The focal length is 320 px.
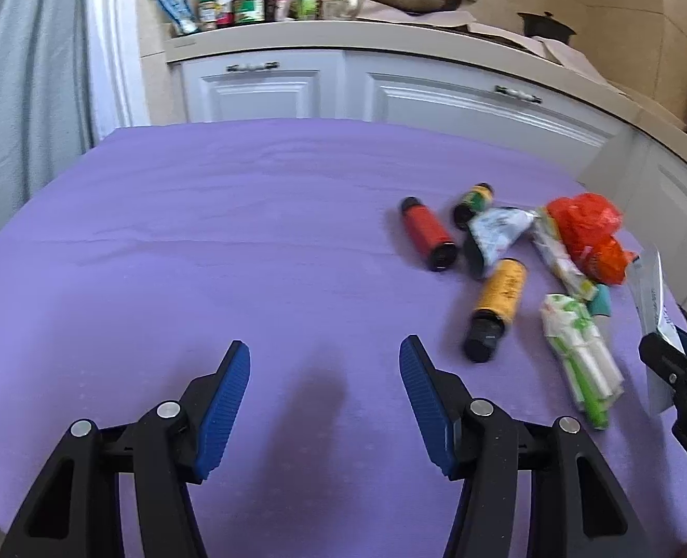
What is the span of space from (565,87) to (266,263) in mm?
759

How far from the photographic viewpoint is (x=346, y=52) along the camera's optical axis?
54.0cm

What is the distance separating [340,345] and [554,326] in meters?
0.126

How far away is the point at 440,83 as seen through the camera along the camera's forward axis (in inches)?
22.35

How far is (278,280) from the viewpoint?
0.194 m

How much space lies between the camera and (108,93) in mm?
396

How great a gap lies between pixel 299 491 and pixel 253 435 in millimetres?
32

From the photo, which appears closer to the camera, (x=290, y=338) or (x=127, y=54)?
(x=290, y=338)

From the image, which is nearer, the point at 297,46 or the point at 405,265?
the point at 405,265

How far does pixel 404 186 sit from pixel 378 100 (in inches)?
17.45

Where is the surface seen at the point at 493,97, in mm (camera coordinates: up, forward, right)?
(397, 568, 342)

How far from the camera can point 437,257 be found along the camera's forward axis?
0.654 ft

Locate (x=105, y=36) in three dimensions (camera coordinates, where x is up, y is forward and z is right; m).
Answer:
(0.461, 0.336, -0.446)

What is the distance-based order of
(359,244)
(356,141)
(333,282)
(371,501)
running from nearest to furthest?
(371,501) < (333,282) < (359,244) < (356,141)

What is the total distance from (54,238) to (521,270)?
39.6cm

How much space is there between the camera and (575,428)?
0.061m

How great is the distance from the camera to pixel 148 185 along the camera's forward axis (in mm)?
280

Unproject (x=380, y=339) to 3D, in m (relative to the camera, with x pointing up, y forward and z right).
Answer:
(-0.032, 0.167, 0.020)

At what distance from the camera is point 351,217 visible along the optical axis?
24.7cm

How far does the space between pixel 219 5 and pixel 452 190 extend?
696mm

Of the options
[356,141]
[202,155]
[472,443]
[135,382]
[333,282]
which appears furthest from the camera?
[356,141]

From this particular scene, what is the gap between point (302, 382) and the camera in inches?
5.75

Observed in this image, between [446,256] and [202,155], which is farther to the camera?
[202,155]
